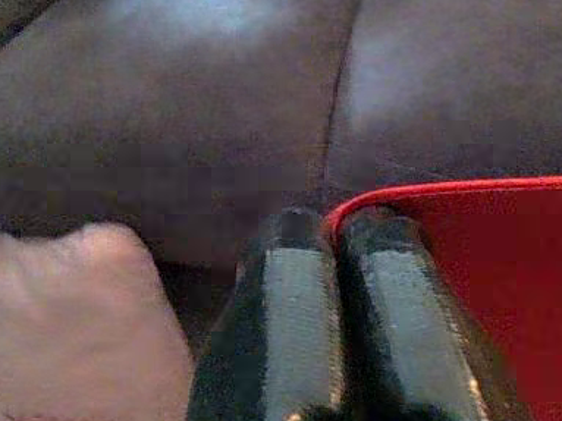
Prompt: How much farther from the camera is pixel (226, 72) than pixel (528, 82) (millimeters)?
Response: Approx. 98 mm

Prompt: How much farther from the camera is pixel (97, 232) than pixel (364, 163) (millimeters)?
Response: Approx. 109 mm

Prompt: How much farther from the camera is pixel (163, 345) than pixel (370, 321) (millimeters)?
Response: Approx. 628 mm

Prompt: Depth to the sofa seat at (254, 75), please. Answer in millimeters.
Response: Approx. 606 mm

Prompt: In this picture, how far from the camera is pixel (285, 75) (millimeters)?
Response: Approx. 603 mm

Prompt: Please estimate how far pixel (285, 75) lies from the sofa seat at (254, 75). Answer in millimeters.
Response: Approx. 32 mm

